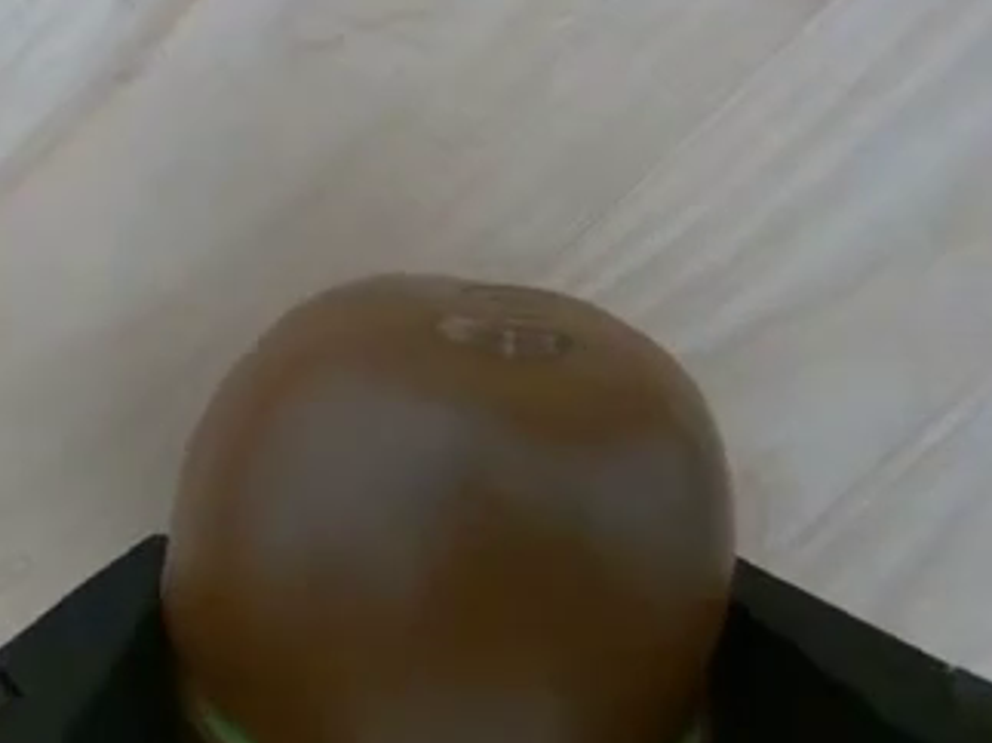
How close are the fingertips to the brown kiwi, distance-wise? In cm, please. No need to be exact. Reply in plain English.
The gap from the gripper tips to the brown kiwi is around 3 centimeters.
